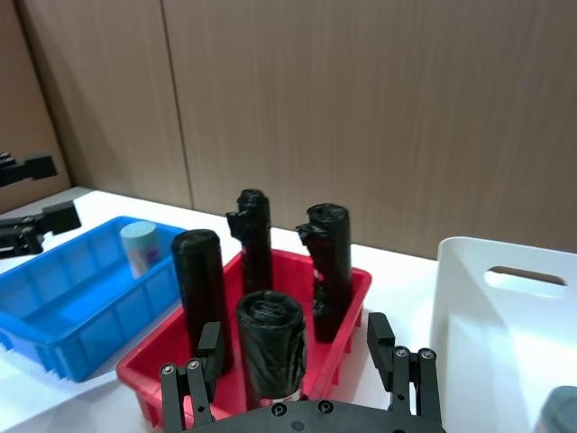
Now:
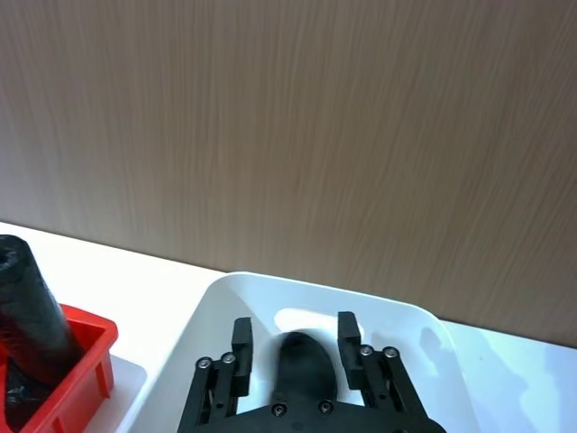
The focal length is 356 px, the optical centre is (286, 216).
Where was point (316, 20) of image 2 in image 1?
[509, 52]
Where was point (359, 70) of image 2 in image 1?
[545, 85]
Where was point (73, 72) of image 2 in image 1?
[310, 110]
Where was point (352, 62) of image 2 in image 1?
[539, 79]
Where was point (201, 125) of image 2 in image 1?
[404, 139]
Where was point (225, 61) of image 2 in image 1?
[429, 91]
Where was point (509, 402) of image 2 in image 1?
out of view
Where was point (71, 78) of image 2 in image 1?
[308, 114]
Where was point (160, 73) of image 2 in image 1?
[375, 104]
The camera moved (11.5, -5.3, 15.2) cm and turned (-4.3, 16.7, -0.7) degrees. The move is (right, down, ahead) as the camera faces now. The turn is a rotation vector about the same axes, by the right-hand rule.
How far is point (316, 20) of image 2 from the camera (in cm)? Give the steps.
In image 1: (509, 52)
Lens distortion: small
With the camera's turn undone = (509, 52) rotated by (4.3, -16.7, 0.7) degrees = (391, 43)
Shift in x = 391 - 316 = 75 px
Pixels from centre = 391 - 286 = 105 px
Depth = (focal length * move right - pixels from centre * move ahead) / shift = (356 * 11.5 - 105 * 15.2) / 75 = (4094 - 1596) / 75 = 2498 / 75 = 33.3 cm
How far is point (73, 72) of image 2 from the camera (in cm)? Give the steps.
In image 1: (310, 110)
Lens distortion: small
With the camera's turn undone = (310, 110) rotated by (4.3, -16.7, 0.7) degrees = (206, 77)
Shift in x = 206 - 73 = 133 px
Pixels from centre = 206 - 286 = -80 px
Depth = (focal length * move right - pixels from centre * move ahead) / shift = (356 * 11.5 - (-80) * 15.2) / 133 = (4094 - (-1216)) / 133 = 5310 / 133 = 39.9 cm
